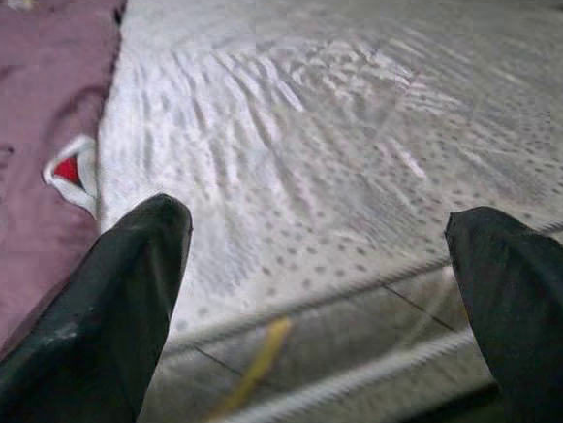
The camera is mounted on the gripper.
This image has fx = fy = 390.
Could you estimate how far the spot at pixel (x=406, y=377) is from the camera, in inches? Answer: Looks like 13.6 in.
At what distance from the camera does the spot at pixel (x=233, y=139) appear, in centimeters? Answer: 49.9 cm from the camera.
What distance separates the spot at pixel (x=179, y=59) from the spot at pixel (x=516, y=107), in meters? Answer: Approximately 0.568 m.
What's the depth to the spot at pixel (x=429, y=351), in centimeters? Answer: 33.8 cm, roughly.
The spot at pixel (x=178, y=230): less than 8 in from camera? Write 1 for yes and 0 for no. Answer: 1
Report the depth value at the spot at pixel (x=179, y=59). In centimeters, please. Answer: That's 73.1 cm.
